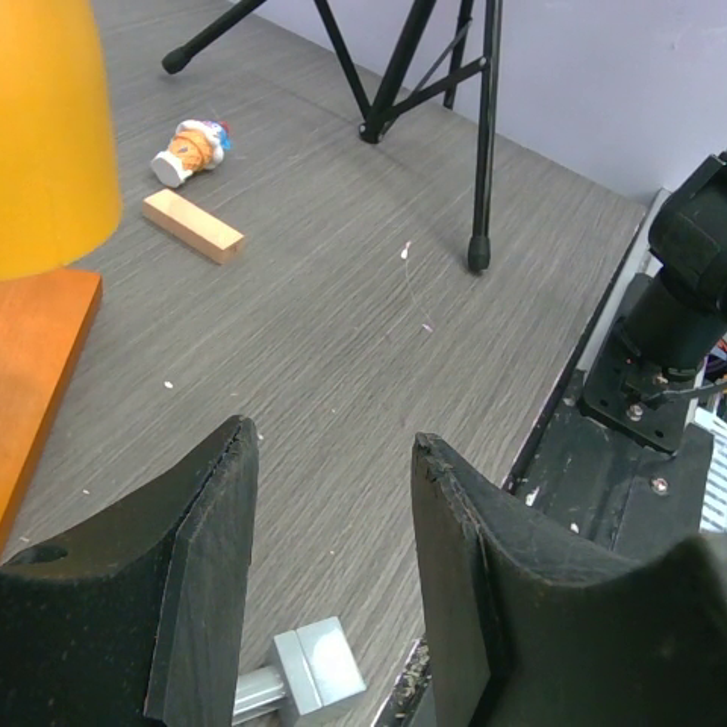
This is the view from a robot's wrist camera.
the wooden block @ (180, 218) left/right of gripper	left
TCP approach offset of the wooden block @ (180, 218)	29.8 cm
